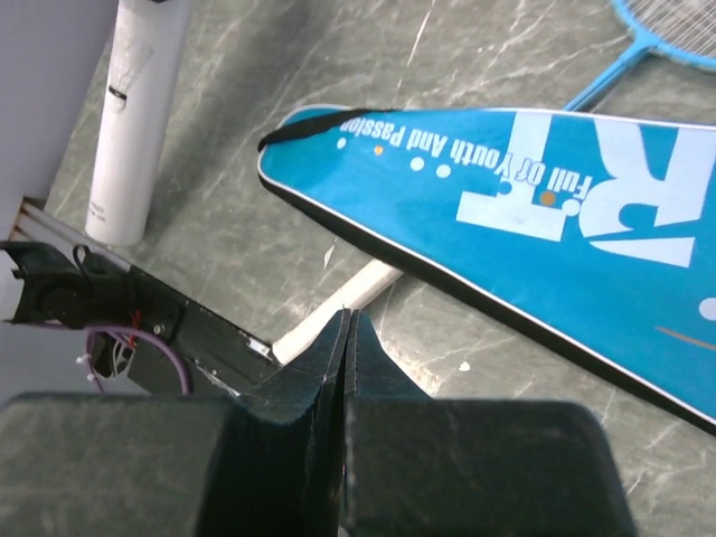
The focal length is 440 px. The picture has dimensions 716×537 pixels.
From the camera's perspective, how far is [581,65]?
0.388 meters

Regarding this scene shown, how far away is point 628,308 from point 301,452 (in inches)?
13.31

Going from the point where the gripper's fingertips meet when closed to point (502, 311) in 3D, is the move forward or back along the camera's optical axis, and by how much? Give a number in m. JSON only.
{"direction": "forward", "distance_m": 0.194}

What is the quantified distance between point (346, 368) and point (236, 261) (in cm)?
44.5

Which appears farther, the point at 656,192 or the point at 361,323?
the point at 656,192

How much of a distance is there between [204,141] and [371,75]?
23.4 cm

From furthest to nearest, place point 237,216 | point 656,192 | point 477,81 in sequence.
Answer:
point 237,216, point 477,81, point 656,192

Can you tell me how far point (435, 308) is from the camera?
0.414 meters

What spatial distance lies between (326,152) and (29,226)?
0.563 metres

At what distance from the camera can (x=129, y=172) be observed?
1.661 feet

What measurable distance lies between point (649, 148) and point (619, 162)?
22 mm

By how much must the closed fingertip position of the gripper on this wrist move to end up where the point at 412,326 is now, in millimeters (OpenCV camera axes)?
(49, 38, 271)

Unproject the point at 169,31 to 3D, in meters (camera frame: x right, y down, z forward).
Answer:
(-0.195, -0.232, 0.429)

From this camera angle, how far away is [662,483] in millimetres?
328

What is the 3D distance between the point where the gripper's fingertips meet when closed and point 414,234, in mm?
229

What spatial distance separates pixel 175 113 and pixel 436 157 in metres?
0.397

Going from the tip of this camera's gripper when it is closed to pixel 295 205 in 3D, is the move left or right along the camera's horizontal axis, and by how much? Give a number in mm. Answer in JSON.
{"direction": "left", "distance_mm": 62}

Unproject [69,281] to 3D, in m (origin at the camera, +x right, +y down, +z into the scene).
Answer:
(-0.317, 0.016, 0.464)

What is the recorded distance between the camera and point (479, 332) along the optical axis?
0.395 m

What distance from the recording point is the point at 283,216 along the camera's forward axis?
1.621 ft

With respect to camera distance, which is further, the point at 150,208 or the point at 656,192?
the point at 150,208

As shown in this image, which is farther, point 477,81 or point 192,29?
point 192,29

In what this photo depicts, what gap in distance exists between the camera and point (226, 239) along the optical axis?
523 millimetres

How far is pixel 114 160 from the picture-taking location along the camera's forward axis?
19.50 inches

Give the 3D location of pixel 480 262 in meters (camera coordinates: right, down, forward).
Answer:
(0.091, -0.003, 0.352)

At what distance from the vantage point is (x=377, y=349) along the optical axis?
106 millimetres

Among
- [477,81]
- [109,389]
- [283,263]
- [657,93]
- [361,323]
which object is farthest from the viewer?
[109,389]
